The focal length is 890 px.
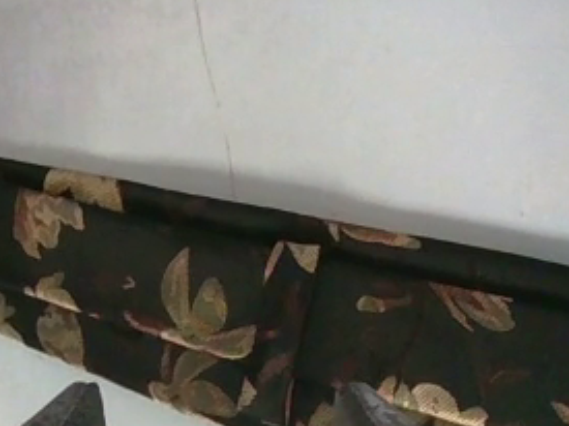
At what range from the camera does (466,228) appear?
224 millimetres

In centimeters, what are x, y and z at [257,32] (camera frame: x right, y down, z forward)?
(-0.8, -4.8, 24.3)

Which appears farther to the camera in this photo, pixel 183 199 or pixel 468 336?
pixel 183 199

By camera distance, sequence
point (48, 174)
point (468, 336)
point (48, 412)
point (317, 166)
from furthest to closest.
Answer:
point (48, 174), point (317, 166), point (468, 336), point (48, 412)

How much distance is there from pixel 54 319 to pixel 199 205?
0.207ft

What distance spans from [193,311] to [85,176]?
5.5cm

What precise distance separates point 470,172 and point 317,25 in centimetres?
5.5

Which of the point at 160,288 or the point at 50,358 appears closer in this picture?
the point at 160,288

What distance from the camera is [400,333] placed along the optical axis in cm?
21.9

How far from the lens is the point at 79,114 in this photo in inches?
10.51

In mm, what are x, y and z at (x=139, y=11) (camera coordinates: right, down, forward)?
(-42, -57, 256)

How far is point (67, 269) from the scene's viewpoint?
0.256m

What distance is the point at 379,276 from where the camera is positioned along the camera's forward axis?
0.223 meters

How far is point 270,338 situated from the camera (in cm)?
23.0

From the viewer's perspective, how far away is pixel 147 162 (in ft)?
0.849

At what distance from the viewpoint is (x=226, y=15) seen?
24.6cm

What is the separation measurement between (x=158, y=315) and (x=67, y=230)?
0.125 feet

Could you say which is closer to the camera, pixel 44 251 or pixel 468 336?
pixel 468 336

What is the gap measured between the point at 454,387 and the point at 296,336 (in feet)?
0.134

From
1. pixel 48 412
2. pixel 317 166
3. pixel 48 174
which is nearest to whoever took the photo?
pixel 48 412

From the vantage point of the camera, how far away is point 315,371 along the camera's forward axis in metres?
0.227

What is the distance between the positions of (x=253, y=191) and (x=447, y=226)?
2.13 inches

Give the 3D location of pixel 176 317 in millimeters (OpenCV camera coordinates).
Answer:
(-30, 29, 243)
